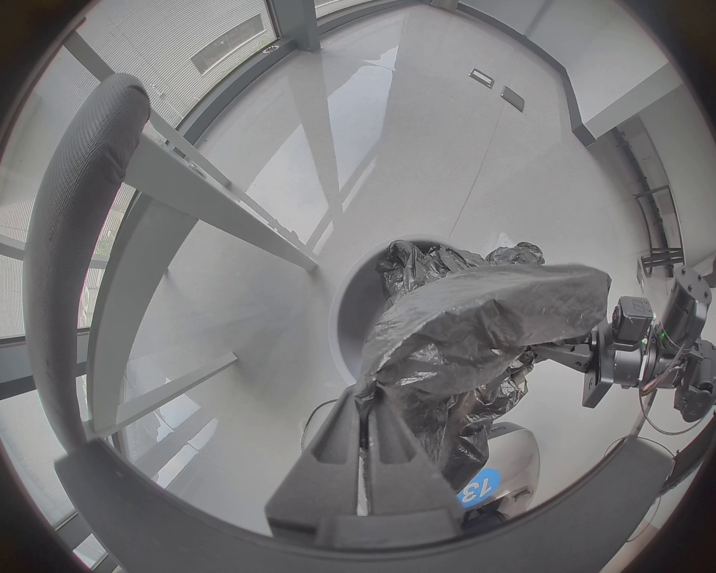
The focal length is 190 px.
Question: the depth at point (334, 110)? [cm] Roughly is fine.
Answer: 46cm

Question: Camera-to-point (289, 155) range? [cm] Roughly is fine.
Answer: 46cm

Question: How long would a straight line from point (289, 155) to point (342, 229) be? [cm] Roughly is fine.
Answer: 27cm

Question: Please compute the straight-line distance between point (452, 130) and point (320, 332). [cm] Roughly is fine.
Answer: 73cm

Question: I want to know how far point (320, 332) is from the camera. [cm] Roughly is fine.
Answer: 46cm

